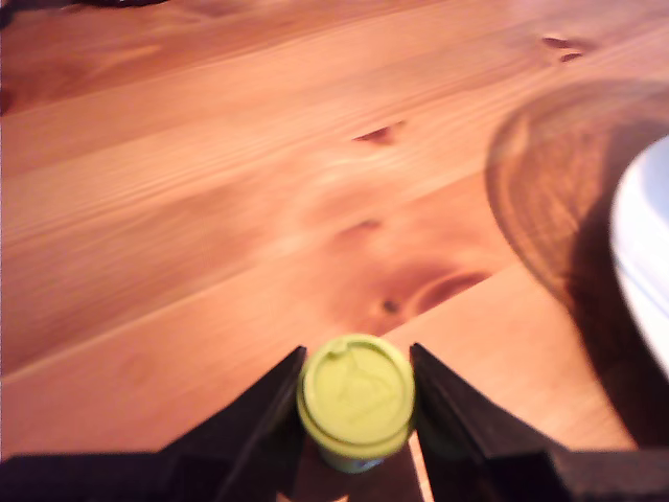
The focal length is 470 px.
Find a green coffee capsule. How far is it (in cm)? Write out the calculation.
Pixel: (355, 398)
Edge pixels: (325, 344), (394, 453)
Apparent size = sqrt((394 - 325)**2 + (453 - 344)**2) = 129 px
Actual size ~ 2.9 cm
Depth = focal length * actual size / apparent size = 470 * 2.9 / 129 = 10.6 cm
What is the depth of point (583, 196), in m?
0.203
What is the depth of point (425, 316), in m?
0.162
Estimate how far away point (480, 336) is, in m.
0.158
